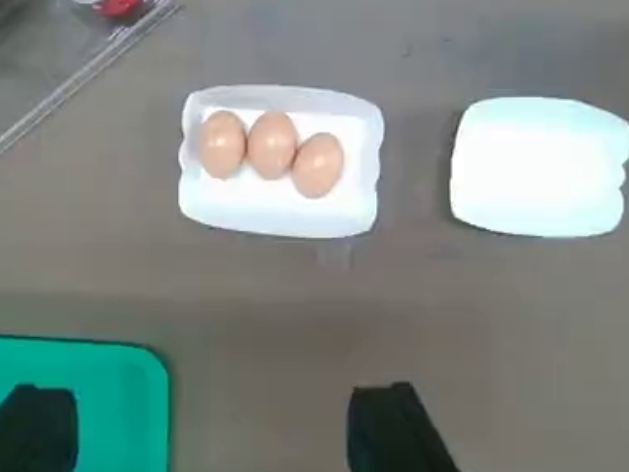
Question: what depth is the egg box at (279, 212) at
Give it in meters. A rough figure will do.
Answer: 0.56 m

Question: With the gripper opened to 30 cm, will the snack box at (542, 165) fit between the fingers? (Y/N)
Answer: Y

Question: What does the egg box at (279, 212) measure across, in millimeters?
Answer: 176 mm

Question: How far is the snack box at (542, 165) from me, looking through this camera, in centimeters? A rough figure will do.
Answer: 54 cm

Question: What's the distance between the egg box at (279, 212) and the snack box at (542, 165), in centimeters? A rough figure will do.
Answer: 23 cm

